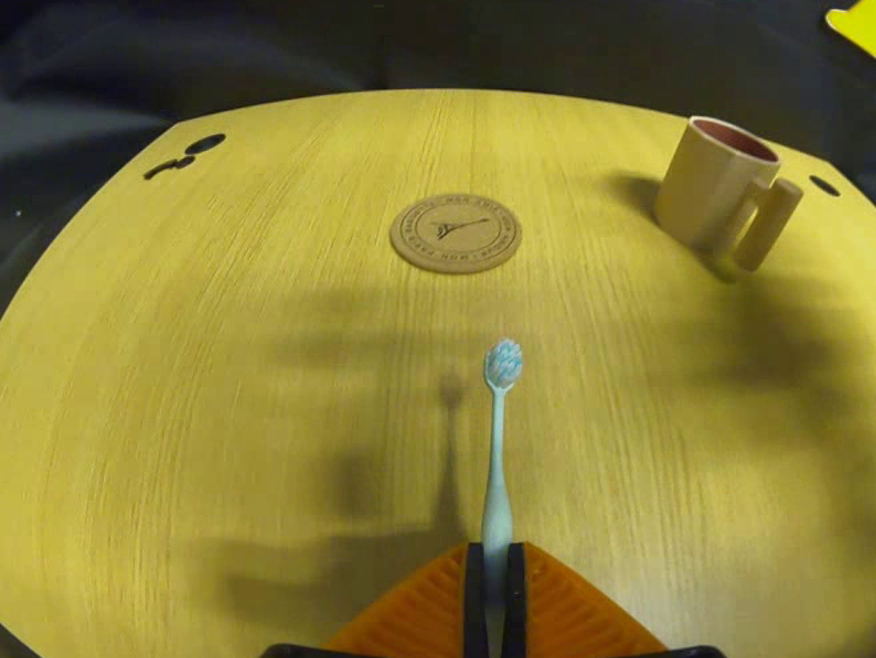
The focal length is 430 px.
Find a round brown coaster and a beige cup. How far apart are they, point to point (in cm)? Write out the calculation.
Round brown coaster: pixel (456, 230), depth ≈ 27.8 cm
Beige cup: pixel (723, 192), depth ≈ 24.2 cm
Offset in the image plane ≈ 18.5 cm
Depth offset = 27.8 - 24.2 = 3.6 cm
Distance = √(offset in the image plane² + depth offset²) = √(18.5² + 3.6²) = 18.8 cm
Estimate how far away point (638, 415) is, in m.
0.209
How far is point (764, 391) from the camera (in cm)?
22.4
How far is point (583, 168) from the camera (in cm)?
35.1
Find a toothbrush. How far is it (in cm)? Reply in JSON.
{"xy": [504, 363], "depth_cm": 17.0}
